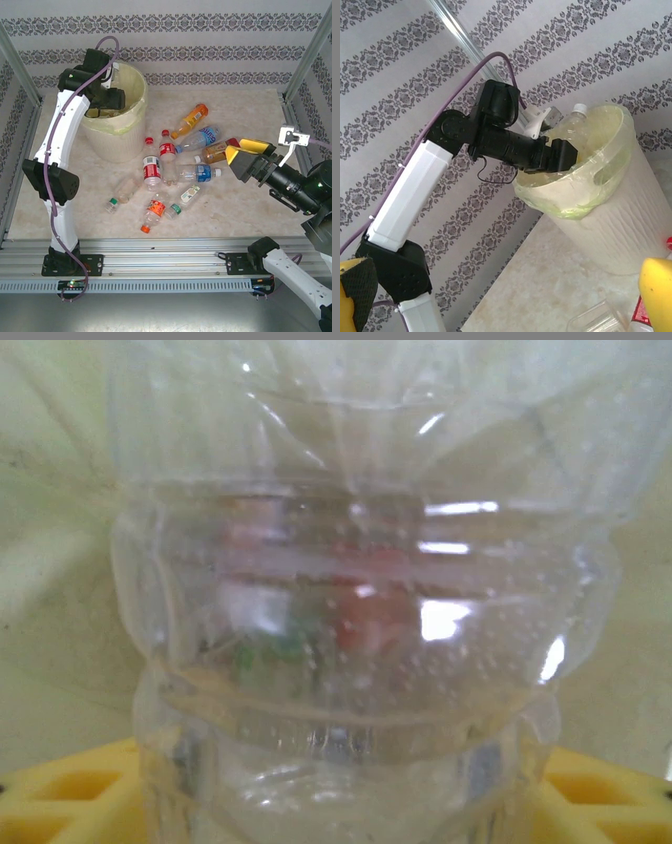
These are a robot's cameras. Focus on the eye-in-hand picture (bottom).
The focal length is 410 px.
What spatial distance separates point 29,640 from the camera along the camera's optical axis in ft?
0.587

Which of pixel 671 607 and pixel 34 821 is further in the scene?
pixel 671 607

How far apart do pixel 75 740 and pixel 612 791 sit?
0.188 m

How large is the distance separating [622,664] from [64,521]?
23.8 centimetres

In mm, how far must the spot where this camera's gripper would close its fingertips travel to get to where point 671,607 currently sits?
122

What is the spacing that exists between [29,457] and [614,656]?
9.17 inches

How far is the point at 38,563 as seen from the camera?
0.180m

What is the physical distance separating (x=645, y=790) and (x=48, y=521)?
219 mm

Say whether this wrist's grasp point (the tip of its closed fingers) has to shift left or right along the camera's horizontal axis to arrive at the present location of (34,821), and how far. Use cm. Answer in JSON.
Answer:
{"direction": "left", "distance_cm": 4.3}

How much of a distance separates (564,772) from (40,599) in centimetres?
20.7

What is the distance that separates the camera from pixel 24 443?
6.13 inches

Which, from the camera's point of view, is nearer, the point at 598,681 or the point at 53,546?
the point at 598,681

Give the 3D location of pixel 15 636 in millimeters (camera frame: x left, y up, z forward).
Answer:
(133, -17, 173)

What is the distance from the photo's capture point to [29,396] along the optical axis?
0.147 m

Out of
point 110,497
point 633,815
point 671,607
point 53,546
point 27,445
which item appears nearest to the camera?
point 633,815

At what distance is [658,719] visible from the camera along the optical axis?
131mm

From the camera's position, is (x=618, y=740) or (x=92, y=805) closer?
(x=92, y=805)

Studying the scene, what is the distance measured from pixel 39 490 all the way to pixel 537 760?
20.0cm

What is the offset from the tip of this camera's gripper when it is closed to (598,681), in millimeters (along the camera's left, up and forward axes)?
(-97, 3, 55)

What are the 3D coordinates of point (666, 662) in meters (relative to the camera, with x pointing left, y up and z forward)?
(-0.110, -0.022, 0.133)

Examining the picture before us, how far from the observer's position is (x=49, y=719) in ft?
0.563

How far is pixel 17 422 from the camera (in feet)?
0.491

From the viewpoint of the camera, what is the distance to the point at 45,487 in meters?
0.173

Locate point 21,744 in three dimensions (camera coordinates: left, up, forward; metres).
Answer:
(0.123, -0.059, 0.163)

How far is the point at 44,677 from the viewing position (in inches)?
7.04

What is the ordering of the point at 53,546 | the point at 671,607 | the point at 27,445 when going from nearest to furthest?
the point at 671,607 < the point at 27,445 < the point at 53,546

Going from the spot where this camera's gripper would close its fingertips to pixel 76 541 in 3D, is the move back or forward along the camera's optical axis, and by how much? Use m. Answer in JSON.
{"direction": "forward", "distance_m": 0.107}
